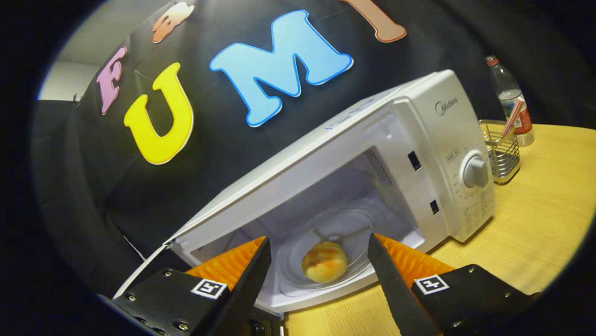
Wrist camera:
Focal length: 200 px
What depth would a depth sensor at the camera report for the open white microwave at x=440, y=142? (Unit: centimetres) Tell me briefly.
The open white microwave at x=440, y=142 sits about 14.0 centimeters away.
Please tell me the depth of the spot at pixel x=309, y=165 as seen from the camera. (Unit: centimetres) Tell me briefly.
Roughly 15.9 centimeters from the viewpoint.
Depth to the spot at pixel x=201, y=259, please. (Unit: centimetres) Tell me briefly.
18.6 centimeters.
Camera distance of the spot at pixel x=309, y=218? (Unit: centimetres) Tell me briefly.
42.3 centimeters, roughly.
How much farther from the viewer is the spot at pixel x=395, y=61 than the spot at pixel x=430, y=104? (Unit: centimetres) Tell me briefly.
Roughly 31.2 centimeters.
